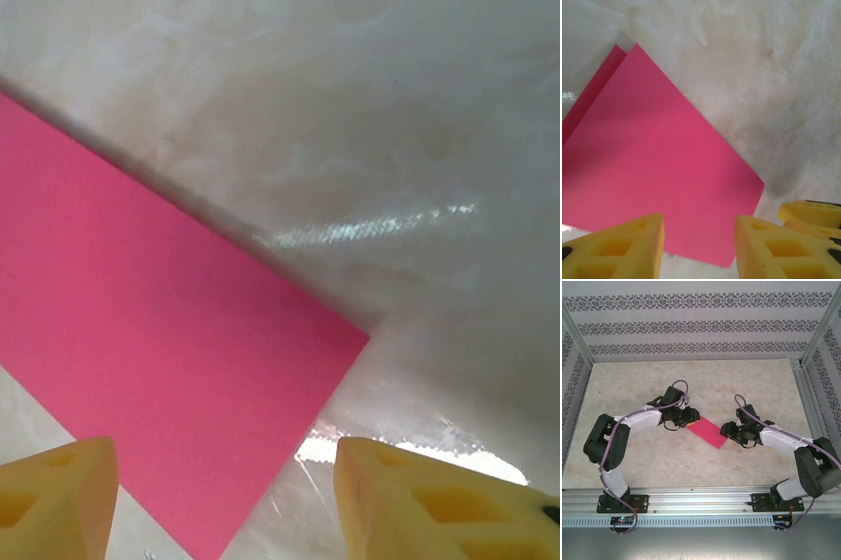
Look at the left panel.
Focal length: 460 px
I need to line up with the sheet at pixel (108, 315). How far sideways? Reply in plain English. Just about 1.6 inches to the left.
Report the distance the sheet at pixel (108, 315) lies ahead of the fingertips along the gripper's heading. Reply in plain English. It's 2.7 inches.
